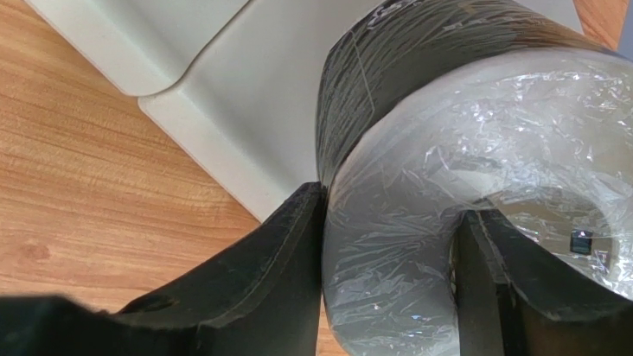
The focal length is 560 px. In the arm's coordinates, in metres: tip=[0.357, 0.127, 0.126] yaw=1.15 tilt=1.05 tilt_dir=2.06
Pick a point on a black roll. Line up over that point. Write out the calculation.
Black roll: at (425, 38)
Where the gripper would land: (212, 159)
Error right in the image ≈ 0.014 m
Error up in the image ≈ 0.041 m
Image right, in the arm's axes = (cos(yaw), sin(yaw)) = (cos(1.15), sin(1.15)) = (0.408, 0.913)
Image up, in the arm's axes = (-sin(yaw), cos(yaw)) = (-0.913, 0.408)
Move = error right × image right + error up × image up = 0.014 × (0.408, 0.913) + 0.041 × (-0.913, 0.408) = (-0.032, 0.030) m
Target = tip + move = (0.357, 0.127) + (-0.032, 0.030) = (0.325, 0.157) m
Distance to move = √((-0.032)² + 0.030²) = 0.044 m
Already lined up (within 0.02 m)? 0.044 ≥ 0.02, so no
